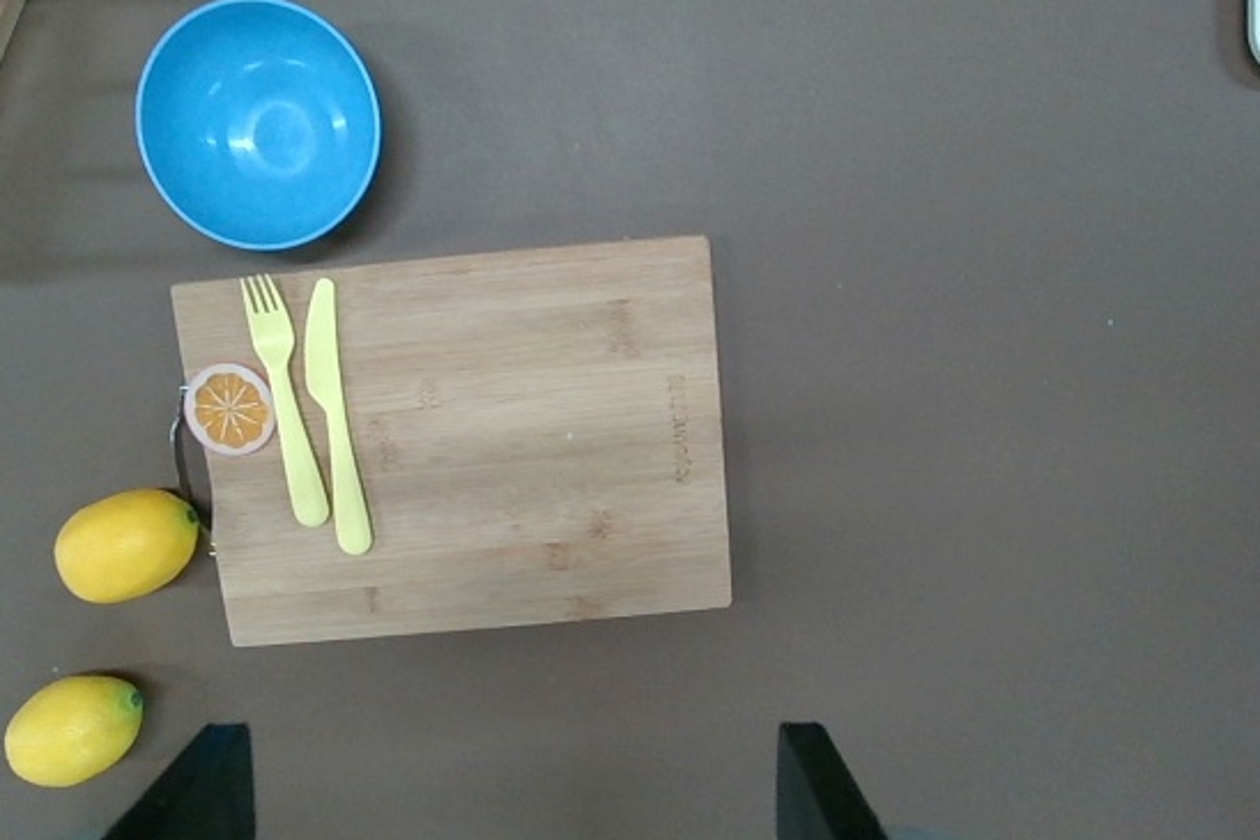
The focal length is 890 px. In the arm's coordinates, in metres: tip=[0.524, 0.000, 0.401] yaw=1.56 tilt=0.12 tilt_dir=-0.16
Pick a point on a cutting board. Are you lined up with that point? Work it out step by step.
Cutting board: pixel (532, 390)
Going straight down, the gripper lands at: (566, 374)
Error right in the picture ≈ -0.022 m
Error up in the picture ≈ -0.009 m
Picture right, in the arm's axes = (cos(yaw), sin(yaw)) = (cos(1.56), sin(1.56)) = (0.011, 1.000)
Picture up, in the arm's axes = (-sin(yaw), cos(yaw)) = (-1.000, 0.011)
Move = error right × picture right + error up × picture up = -0.022 × (0.011, 1.000) + (-0.009) × (-1.000, 0.011) = (0.009, -0.022) m
New position = tip + move = (0.524, 0.000) + (0.009, -0.022) = (0.533, -0.022) m
Length of the move = √(0.009² + (-0.022)²) = 0.024 m
Lined up (within 0.02 m)? 0.024 ≥ 0.02, so no
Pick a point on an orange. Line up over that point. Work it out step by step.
Orange: pixel (226, 406)
Going straight down, the gripper lands at: (566, 374)
Error right in the picture ≈ -0.213 m
Error up in the picture ≈ -0.014 m
Picture right, in the arm's axes = (cos(yaw), sin(yaw)) = (cos(1.56), sin(1.56)) = (0.011, 1.000)
Picture up, in the arm's axes = (-sin(yaw), cos(yaw)) = (-1.000, 0.011)
Move = error right × picture right + error up × picture up = -0.213 × (0.011, 1.000) + (-0.014) × (-1.000, 0.011) = (0.012, -0.213) m
New position = tip + move = (0.524, 0.000) + (0.012, -0.213) = (0.536, -0.213) m
Length of the move = √(0.012² + (-0.213)²) = 0.213 m
Lined up before moving (within 0.02 m)? 0.213 ≥ 0.02, so no
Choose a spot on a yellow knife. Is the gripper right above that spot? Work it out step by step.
Yellow knife: pixel (323, 348)
Going straight down, the gripper lands at: (566, 374)
Error right in the picture ≈ -0.149 m
Error up in the picture ≈ 0.020 m
Picture right, in the arm's axes = (cos(yaw), sin(yaw)) = (cos(1.56), sin(1.56)) = (0.011, 1.000)
Picture up, in the arm's axes = (-sin(yaw), cos(yaw)) = (-1.000, 0.011)
Move = error right × picture right + error up × picture up = -0.149 × (0.011, 1.000) + 0.020 × (-1.000, 0.011) = (-0.022, -0.149) m
New position = tip + move = (0.524, 0.000) + (-0.022, -0.149) = (0.502, -0.149) m
Length of the move = √((-0.022)² + (-0.149)²) = 0.151 m
Lined up (within 0.02 m)? 0.151 ≥ 0.02, so no
